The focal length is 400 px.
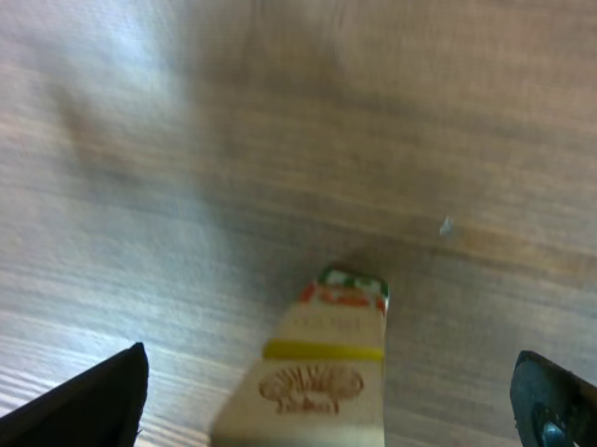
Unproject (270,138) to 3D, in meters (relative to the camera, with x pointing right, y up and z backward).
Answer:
(-0.012, 0.039, -0.186)

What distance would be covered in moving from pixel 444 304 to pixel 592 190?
0.079 metres

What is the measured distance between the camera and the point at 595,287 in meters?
0.163

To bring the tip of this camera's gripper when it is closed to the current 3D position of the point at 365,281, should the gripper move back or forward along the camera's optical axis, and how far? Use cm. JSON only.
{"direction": "forward", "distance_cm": 8.4}

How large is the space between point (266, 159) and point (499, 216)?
0.106 metres

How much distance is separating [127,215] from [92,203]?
0.064 feet

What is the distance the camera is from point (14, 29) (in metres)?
0.207

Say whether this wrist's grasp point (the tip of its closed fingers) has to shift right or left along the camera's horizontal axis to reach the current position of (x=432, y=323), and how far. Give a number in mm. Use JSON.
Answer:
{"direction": "right", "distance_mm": 54}

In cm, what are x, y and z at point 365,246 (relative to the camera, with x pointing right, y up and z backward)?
(3.1, -1.0, -18.2)

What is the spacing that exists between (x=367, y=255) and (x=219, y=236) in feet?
0.231

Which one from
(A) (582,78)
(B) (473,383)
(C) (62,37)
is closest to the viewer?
(A) (582,78)

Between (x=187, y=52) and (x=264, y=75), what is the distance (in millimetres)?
38

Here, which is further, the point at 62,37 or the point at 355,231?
the point at 62,37

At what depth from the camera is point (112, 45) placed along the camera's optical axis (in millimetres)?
197

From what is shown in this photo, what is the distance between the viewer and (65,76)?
204 mm

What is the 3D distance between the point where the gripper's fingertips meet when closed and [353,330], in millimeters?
17

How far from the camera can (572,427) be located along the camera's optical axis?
0.225ft

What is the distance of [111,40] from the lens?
19.7cm

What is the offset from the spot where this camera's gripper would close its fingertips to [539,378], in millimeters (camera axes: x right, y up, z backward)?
(43, 2, 15)

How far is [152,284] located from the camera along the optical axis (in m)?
0.205

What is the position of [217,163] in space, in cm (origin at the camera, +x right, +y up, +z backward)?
(-3.8, 2.8, -19.2)

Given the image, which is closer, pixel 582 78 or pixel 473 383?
pixel 582 78

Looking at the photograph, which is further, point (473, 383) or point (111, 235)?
point (111, 235)

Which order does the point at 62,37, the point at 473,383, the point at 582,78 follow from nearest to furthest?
the point at 582,78 → the point at 473,383 → the point at 62,37

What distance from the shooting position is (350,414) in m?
0.073

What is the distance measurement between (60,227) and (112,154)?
0.157 ft

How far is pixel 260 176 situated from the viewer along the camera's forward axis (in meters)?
0.189
